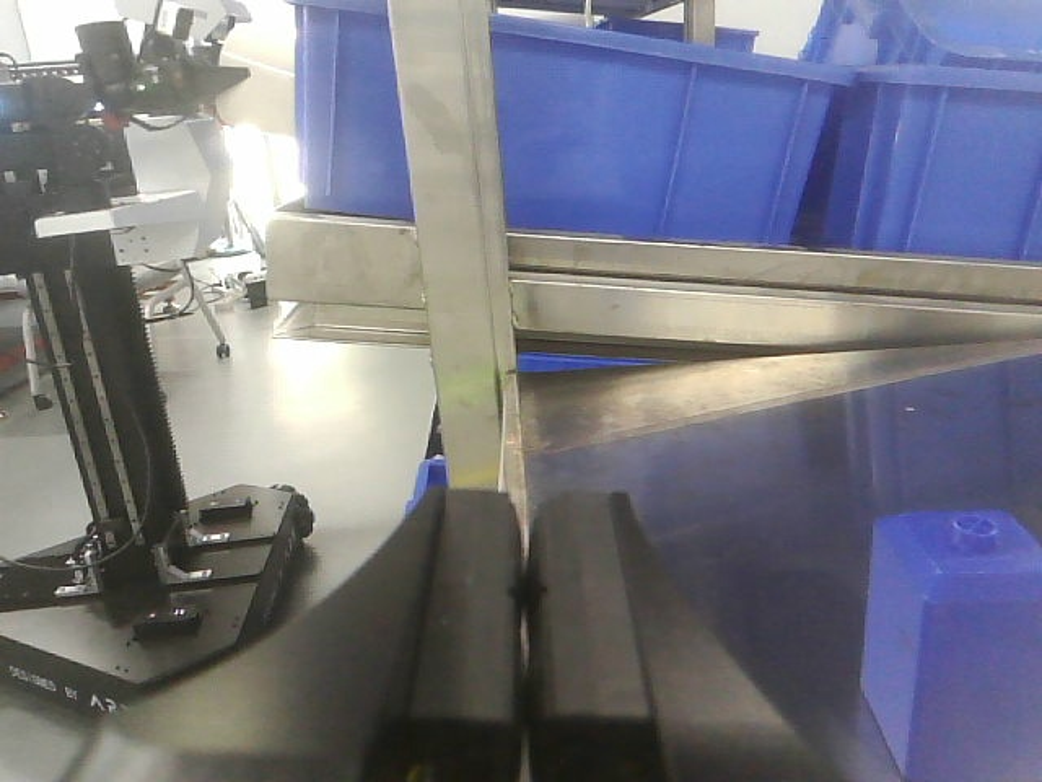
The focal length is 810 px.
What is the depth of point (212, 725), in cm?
6.0
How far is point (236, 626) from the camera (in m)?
1.409
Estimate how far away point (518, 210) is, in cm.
68.3
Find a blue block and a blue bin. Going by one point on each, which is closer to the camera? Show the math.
Blue block: pixel (953, 623), depth ≈ 23.1 cm
Blue bin: pixel (938, 155), depth ≈ 63.8 cm
Compare the depths: 23.1 < 63.8
Closer to the camera: blue block
